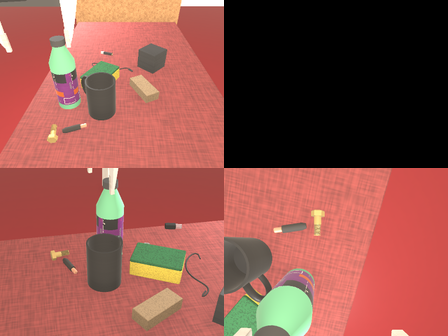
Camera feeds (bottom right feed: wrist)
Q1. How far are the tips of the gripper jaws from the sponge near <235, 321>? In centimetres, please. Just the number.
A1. 18.7

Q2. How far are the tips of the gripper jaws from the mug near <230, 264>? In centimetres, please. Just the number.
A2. 20.2

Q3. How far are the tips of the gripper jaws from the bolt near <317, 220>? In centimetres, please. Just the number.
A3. 17.3

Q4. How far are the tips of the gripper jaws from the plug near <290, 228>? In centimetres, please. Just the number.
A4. 17.6

